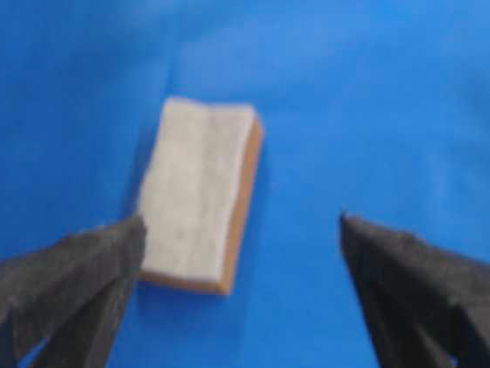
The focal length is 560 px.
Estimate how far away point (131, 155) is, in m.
0.349
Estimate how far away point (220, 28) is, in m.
0.377
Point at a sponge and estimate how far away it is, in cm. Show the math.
Position in the image: (198, 202)
Endpoints: (176, 287), (213, 104)
Size in pixels = √((213 − 176)² + (287 − 104)²) = 187 px
Real size ≈ 10.3 cm
Distance = focal length × real size ÷ size in pixels = 560 × 10.3 ÷ 187 = 30.8 cm
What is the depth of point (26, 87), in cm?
38.5
